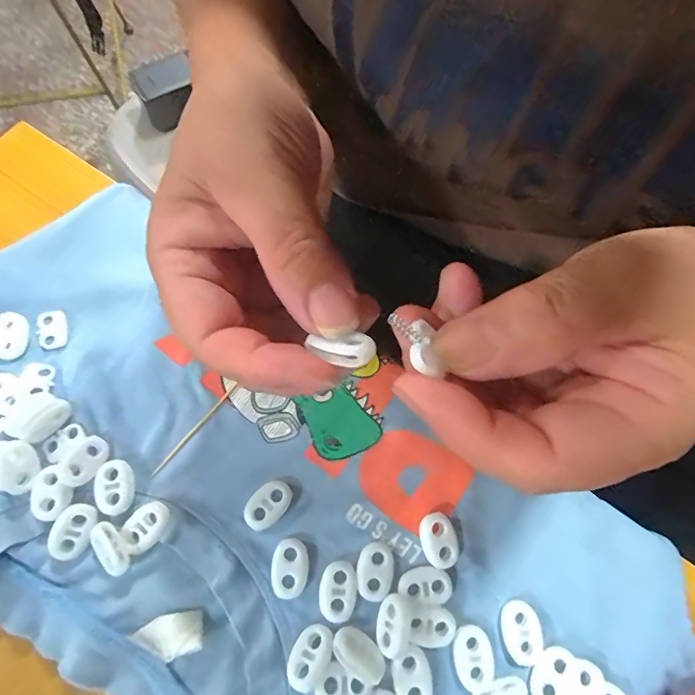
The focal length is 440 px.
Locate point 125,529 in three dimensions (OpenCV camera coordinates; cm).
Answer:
(-9.3, 7.6, 18.4)

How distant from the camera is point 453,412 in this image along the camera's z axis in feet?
0.37

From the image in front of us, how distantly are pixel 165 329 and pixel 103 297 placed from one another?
0.116 feet

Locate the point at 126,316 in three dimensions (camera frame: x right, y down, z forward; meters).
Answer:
(-0.110, -0.015, 0.219)

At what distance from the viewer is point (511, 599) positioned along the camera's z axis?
0.19 meters

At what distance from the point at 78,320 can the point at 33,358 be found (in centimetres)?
2.6

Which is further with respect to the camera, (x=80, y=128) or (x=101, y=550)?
(x=80, y=128)

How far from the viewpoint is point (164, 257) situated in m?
0.14

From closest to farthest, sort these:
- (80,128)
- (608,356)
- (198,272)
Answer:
(608,356)
(198,272)
(80,128)

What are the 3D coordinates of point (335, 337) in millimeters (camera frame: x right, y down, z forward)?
(-4, -3, 131)

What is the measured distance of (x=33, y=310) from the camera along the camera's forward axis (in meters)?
0.21

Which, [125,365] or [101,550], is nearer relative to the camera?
[101,550]

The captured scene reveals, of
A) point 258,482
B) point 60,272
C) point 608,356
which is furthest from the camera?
point 60,272

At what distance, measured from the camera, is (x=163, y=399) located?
206 millimetres

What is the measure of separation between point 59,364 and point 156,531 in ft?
0.31

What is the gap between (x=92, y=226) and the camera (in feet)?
0.74

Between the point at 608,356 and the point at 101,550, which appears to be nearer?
the point at 608,356

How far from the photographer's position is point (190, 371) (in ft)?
0.70

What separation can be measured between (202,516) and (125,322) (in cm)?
10.1

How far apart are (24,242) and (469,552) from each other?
0.845 ft

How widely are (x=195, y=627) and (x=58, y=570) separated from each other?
6.3cm

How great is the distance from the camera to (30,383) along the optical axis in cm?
20.2

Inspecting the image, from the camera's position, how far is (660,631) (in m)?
0.18
